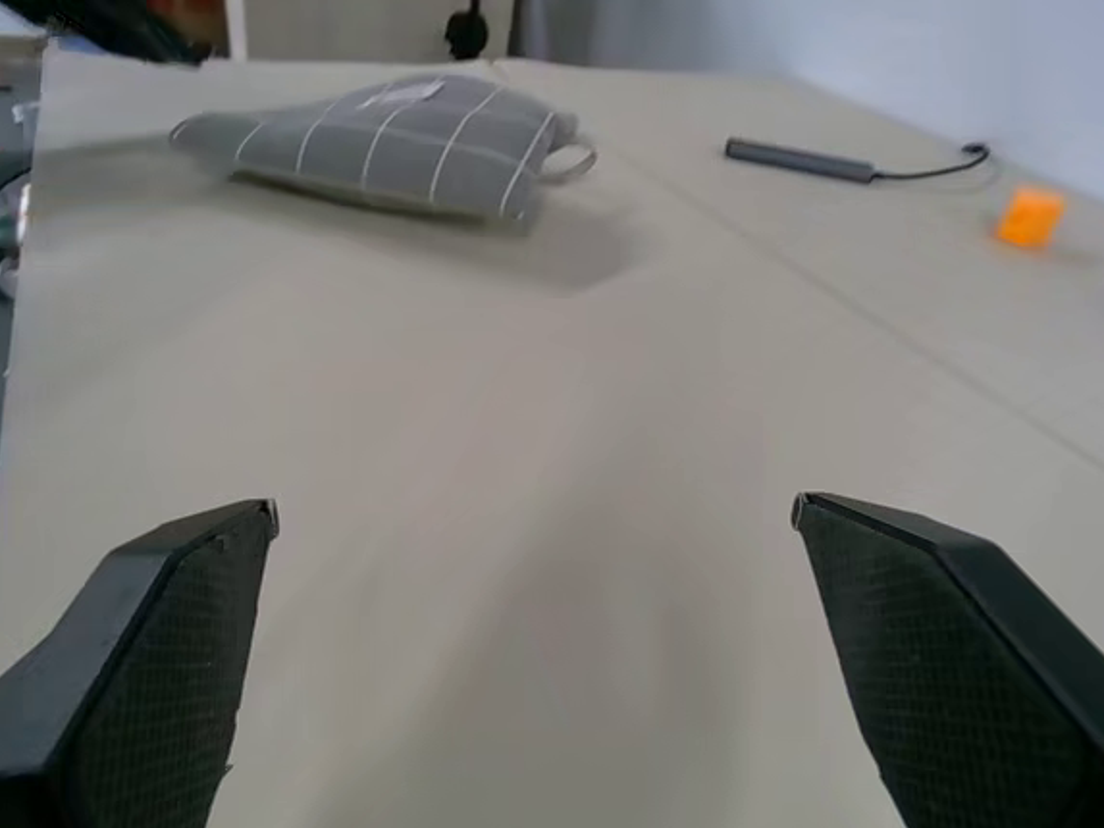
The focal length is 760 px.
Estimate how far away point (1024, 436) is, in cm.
32.6
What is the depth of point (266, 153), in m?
0.41
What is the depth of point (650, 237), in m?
0.45
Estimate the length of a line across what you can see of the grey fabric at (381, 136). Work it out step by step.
Physical size ≈ 20.3 cm
Edge pixels: (193, 117), (546, 153)
Size in the image = √((546 - 193)² + (153 - 117)²) = 355 px
